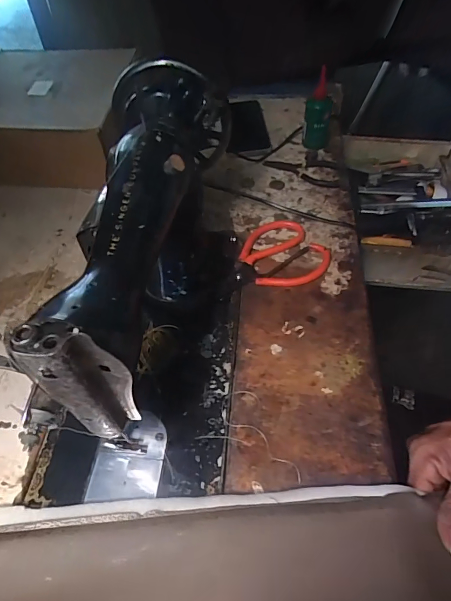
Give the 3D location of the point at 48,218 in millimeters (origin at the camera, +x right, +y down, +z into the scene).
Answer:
(-262, -121, 557)

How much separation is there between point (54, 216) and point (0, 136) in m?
0.130

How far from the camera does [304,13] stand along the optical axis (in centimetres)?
63.6

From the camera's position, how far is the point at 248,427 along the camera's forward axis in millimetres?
363

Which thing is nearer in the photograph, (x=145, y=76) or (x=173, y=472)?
(x=173, y=472)

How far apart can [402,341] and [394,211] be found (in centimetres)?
76.2

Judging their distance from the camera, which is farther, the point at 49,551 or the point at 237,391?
the point at 237,391

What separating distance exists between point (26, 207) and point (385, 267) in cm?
57.7

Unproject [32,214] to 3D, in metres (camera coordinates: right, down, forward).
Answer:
(-0.291, -0.129, 0.566)

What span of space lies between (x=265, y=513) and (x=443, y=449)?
0.163 m

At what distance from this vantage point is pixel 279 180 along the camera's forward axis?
592mm

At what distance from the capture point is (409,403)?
0.545 metres

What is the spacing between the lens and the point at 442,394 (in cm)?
117.5

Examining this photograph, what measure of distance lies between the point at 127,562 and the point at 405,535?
22.0 cm

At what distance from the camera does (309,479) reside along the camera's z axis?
1.094 ft

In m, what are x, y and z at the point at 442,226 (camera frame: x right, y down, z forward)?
(0.371, -0.126, 0.645)

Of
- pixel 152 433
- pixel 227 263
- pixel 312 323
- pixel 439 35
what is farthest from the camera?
pixel 439 35

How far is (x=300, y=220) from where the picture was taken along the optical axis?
0.539 m

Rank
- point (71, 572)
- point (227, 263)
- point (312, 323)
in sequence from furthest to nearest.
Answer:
point (227, 263), point (312, 323), point (71, 572)

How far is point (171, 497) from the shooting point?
327 millimetres

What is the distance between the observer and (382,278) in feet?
2.094

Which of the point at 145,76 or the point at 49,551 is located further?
the point at 145,76

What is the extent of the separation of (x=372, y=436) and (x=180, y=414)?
0.184 m
